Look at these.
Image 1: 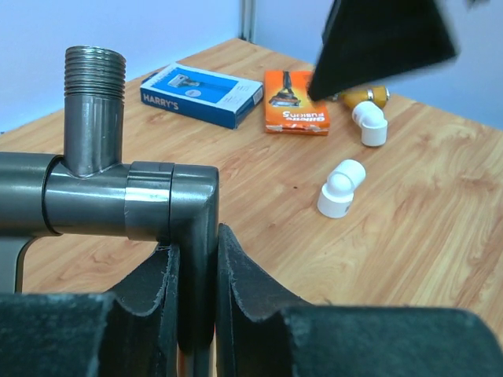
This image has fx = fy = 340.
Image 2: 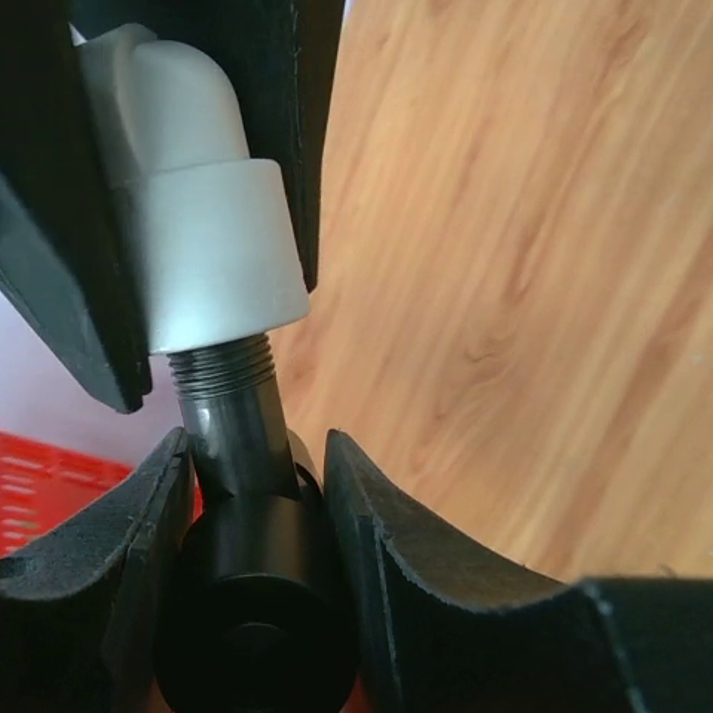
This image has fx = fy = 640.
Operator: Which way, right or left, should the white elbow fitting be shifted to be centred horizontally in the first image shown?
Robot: Left.
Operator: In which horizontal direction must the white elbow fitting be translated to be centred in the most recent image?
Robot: Right.
